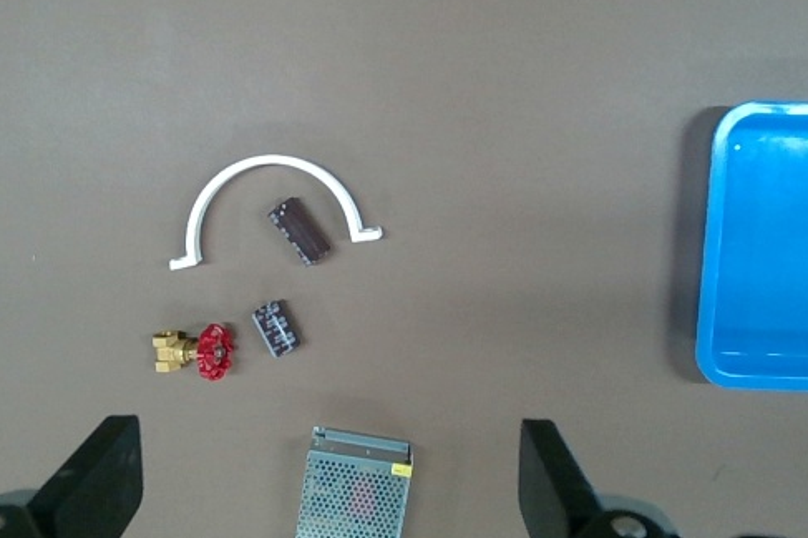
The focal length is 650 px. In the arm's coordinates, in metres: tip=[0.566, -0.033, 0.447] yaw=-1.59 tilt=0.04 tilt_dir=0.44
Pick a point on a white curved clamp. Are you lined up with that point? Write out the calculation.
White curved clamp: pixel (359, 233)
Where the gripper would land: (368, 250)
Error right in the picture ≈ -0.007 m
Error up in the picture ≈ 0.019 m
Picture right, in the arm's axes = (cos(yaw), sin(yaw)) = (cos(-1.59), sin(-1.59)) = (-0.019, -1.000)
Picture up, in the arm's axes = (-sin(yaw), cos(yaw)) = (1.000, -0.019)
Move = error right · picture right + error up · picture up = -0.007 · (-0.019, -1.000) + 0.019 · (1.000, -0.019) = (0.019, 0.007) m
Goal = tip + move = (0.566, -0.033) + (0.019, 0.007) = (0.585, -0.026) m
Length of the move = √(0.019² + 0.007²) = 0.02025 m
Lined up (within 0.02 m)? 0.02025 ≥ 0.02, so no
